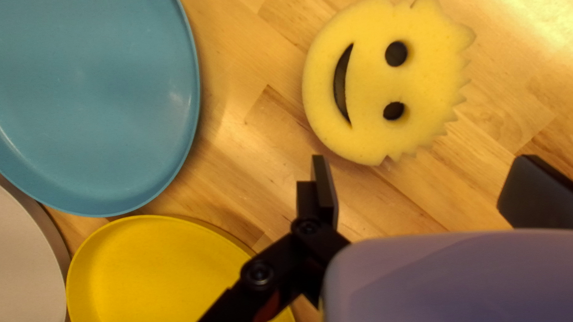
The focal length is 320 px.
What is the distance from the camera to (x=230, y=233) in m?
0.30

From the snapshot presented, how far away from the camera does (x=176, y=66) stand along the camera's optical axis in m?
0.26

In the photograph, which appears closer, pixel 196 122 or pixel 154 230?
pixel 196 122

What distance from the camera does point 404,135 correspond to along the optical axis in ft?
0.67

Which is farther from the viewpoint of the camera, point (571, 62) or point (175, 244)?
point (175, 244)

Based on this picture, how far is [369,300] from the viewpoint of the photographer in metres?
0.07

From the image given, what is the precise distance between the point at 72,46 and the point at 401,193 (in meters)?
0.30

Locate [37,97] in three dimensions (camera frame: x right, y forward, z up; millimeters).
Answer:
(-233, 299, 66)

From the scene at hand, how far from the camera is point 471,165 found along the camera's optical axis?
9.28 inches

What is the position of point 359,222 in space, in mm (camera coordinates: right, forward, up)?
(62, 267, -45)

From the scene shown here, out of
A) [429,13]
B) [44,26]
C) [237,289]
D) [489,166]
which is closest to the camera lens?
[237,289]

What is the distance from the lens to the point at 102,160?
0.30 m

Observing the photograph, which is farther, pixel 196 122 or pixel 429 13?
pixel 196 122

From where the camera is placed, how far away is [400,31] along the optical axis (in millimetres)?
188

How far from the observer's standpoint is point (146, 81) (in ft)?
0.89

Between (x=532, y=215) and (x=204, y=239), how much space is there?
0.822 ft

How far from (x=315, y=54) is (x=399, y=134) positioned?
73 mm

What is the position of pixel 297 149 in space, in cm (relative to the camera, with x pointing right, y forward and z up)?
(1.0, 26.2, 1.5)

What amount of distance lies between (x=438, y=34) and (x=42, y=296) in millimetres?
478

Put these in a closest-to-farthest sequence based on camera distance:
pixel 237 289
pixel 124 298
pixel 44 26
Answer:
pixel 237 289, pixel 44 26, pixel 124 298

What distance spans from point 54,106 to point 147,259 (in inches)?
6.70

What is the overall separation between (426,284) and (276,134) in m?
0.20

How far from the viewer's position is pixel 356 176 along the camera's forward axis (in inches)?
10.10
